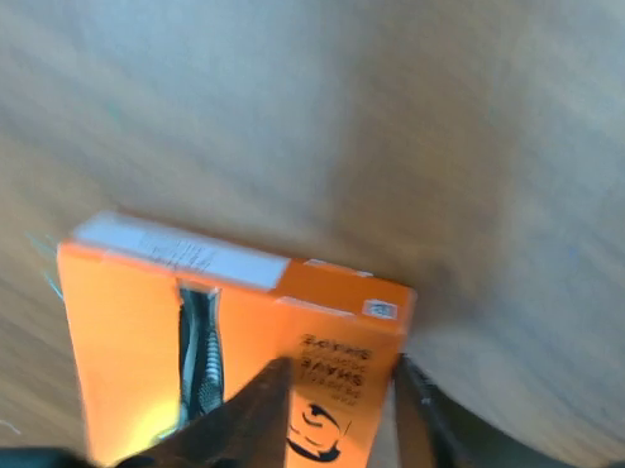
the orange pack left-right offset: 4.6 centimeters to the left.
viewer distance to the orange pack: 14.0 centimeters.
